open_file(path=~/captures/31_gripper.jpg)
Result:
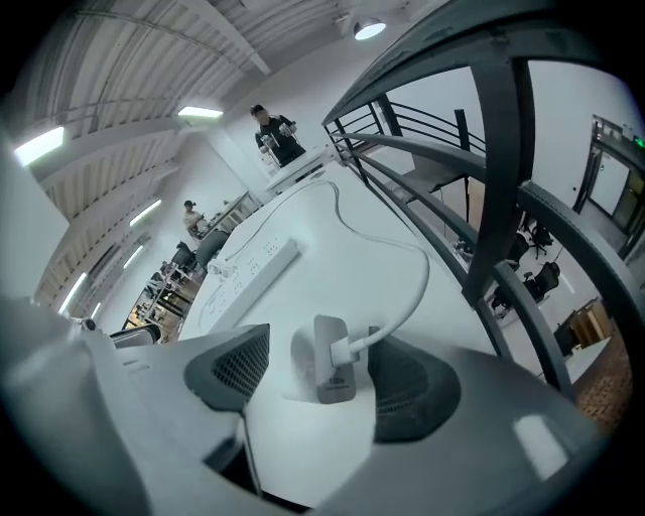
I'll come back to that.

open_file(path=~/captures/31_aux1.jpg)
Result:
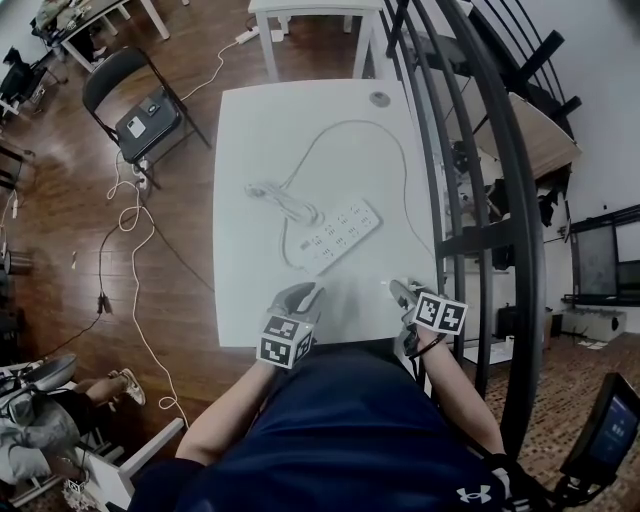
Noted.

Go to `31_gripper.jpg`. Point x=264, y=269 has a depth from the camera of 23.2 cm.
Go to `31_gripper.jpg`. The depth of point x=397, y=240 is 15.9 cm.
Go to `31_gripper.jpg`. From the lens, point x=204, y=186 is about 337.8 cm away.
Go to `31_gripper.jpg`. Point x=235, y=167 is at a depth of 315.6 cm.
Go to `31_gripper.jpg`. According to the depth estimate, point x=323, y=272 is 18.9 cm from the camera.
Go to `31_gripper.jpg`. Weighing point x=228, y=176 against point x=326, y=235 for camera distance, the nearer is point x=326, y=235.
